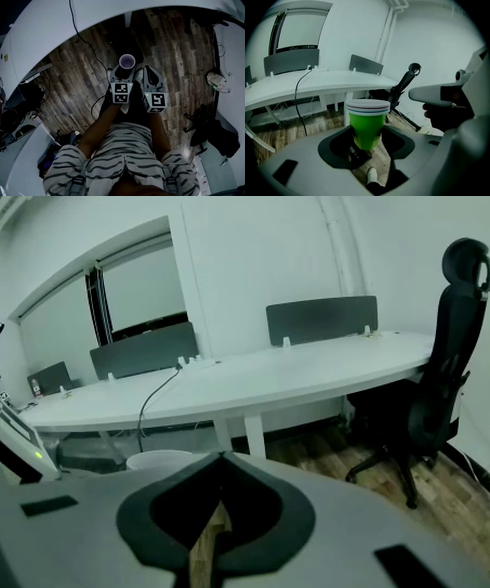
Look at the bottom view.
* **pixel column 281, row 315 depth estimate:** 0.859 m
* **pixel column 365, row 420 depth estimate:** 1.255 m
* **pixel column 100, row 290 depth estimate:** 0.846 m
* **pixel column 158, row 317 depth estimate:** 1.026 m
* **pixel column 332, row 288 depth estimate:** 0.932 m
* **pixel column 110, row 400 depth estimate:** 0.551 m
